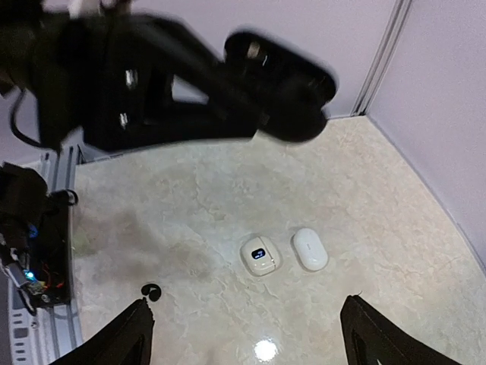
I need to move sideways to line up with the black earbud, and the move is 12.0 cm to the left.
